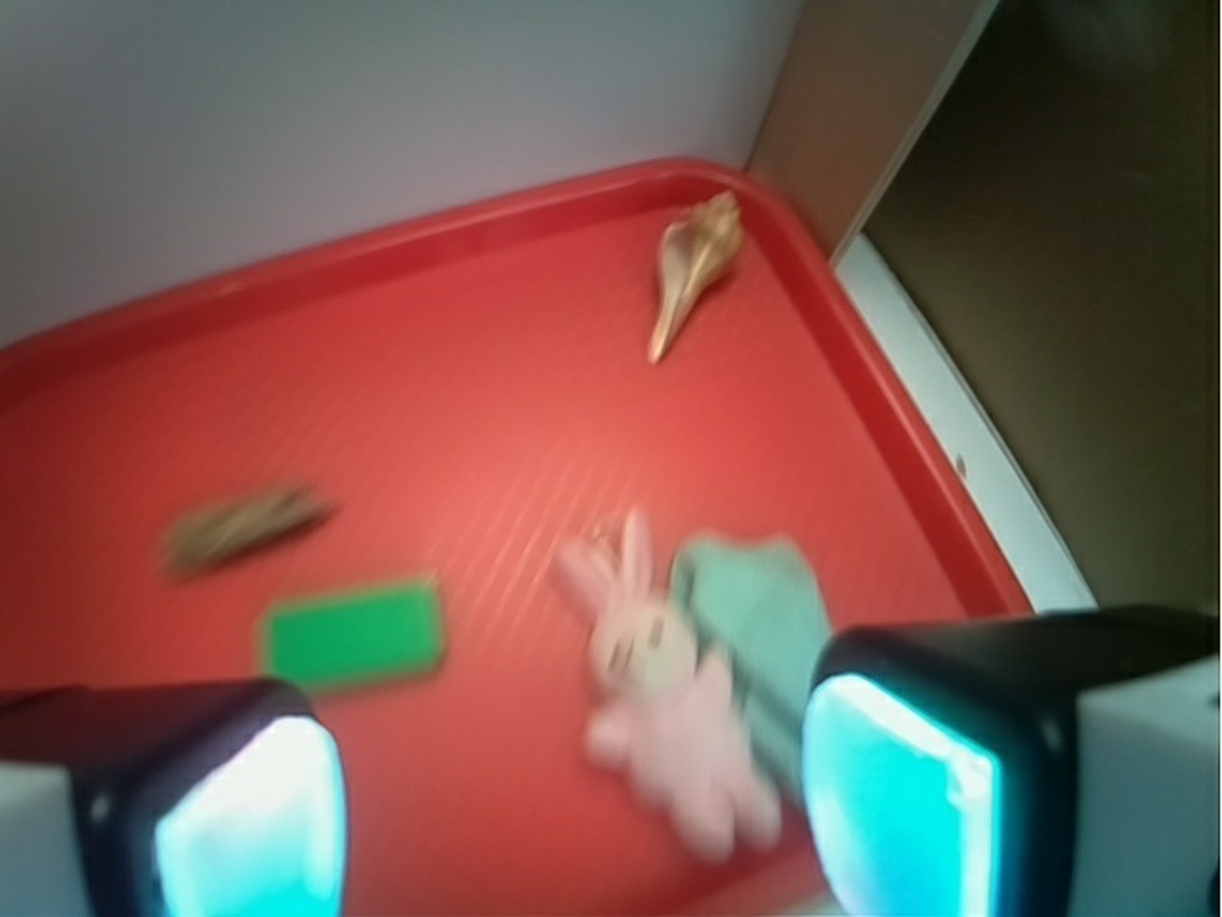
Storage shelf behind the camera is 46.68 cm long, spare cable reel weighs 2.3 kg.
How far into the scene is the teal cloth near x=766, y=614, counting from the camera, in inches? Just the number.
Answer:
8.8
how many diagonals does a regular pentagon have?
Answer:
A regular pentagon has five diagonals.
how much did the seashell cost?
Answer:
I can't tell the seashell's price from a photo.
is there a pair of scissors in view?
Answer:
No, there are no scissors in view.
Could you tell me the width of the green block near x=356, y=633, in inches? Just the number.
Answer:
1.4
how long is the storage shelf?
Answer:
46.68 cm
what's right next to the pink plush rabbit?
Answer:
A teal, soft-looking item is right next to the rabbit.
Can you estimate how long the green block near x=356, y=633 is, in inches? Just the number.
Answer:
2.7
